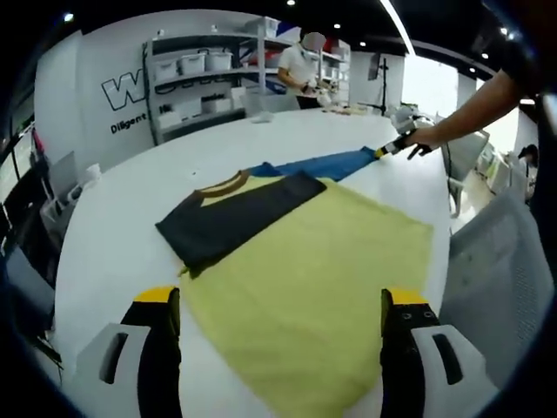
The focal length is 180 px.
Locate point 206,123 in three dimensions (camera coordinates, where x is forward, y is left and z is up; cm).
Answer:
(235.6, 110.7, 124.6)

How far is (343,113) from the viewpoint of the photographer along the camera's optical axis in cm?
135.2

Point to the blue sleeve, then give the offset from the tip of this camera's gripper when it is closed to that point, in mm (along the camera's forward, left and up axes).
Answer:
(322, 164), offset (347, -109, 166)

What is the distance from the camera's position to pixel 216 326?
0.522 ft

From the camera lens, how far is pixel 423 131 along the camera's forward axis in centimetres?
36.8

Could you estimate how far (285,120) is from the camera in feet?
3.351

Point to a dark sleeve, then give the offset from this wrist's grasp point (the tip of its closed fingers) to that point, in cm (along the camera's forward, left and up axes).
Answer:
(235, 213), offset (18.4, 7.7, 4.1)

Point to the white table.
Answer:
[122,218]

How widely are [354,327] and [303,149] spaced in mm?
528

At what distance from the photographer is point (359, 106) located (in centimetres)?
162.6

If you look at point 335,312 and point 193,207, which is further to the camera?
point 193,207

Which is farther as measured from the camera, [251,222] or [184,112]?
[184,112]

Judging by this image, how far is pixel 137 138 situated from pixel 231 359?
2651mm

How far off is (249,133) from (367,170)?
0.549 metres

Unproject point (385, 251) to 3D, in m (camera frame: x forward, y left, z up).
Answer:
(0.236, -0.153, -0.064)

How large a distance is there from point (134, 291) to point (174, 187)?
28.6cm

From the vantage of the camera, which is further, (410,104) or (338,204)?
(410,104)

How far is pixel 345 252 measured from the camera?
9.52 inches

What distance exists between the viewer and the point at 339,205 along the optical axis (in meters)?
0.326

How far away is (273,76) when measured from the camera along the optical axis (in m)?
2.819
